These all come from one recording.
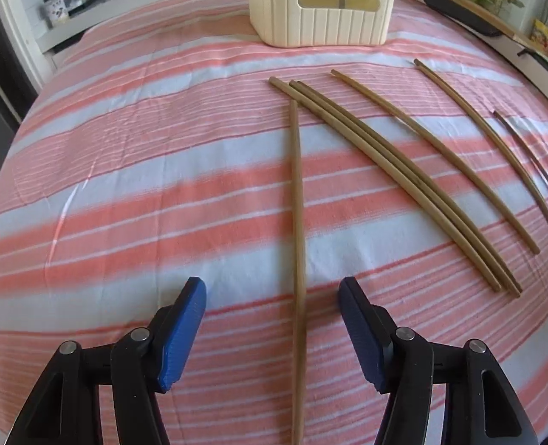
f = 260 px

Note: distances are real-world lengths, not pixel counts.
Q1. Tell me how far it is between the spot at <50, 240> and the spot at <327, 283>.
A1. approximately 17.9 cm

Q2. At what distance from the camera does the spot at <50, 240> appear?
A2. approximately 13.1 cm

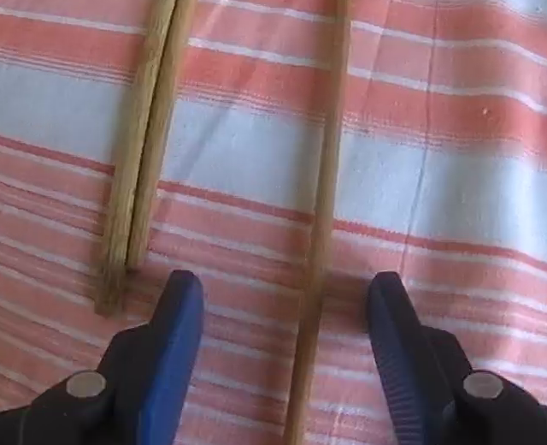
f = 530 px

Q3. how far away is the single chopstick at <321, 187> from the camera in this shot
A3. approximately 13.5 cm

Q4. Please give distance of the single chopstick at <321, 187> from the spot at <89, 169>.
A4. approximately 6.4 cm

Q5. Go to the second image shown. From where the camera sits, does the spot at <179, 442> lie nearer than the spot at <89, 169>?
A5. yes

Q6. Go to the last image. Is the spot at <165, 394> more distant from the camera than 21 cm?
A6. no

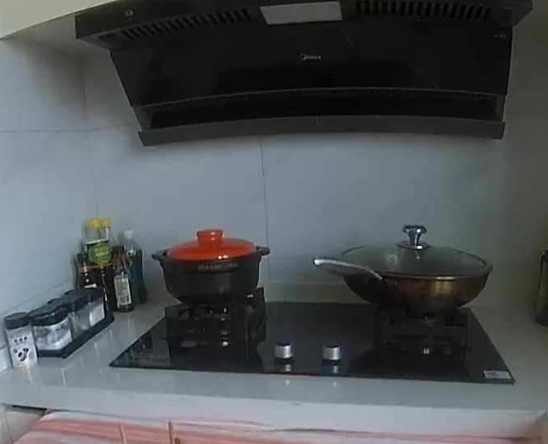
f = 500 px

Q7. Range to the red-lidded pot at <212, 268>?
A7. approximately 98.6 cm

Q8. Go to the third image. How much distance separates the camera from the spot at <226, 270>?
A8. approximately 99.6 cm

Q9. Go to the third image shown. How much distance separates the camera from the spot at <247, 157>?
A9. approximately 129.3 cm

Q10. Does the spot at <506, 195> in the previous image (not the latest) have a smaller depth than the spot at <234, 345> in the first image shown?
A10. no

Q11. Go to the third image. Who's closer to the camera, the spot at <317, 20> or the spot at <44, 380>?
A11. the spot at <44, 380>

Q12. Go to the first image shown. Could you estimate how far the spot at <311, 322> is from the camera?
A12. approximately 11.3 cm

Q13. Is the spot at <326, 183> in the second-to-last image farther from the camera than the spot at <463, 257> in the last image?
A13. no

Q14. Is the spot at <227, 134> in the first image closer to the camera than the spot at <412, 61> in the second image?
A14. no

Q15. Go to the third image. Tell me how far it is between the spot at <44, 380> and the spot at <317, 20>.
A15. approximately 90.9 cm

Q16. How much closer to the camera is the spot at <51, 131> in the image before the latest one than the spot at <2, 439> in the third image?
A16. 70.5 cm

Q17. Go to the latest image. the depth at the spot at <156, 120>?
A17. approximately 122.3 cm

